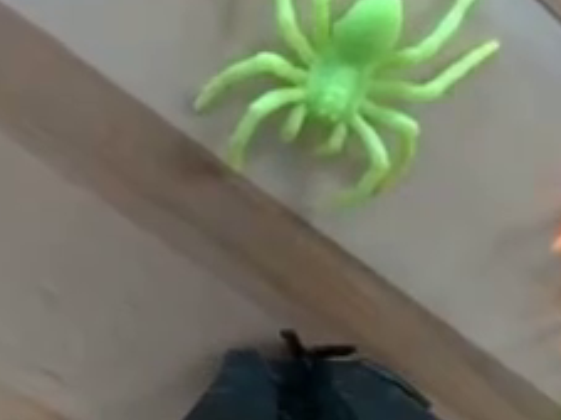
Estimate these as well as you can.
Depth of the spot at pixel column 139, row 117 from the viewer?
Roughly 0.085 m.
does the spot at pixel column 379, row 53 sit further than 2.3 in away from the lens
yes
